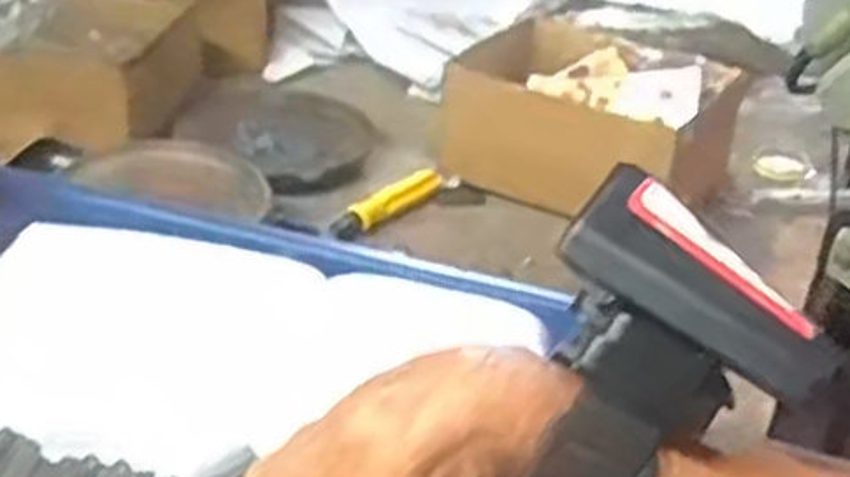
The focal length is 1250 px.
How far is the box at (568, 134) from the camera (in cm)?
73.1
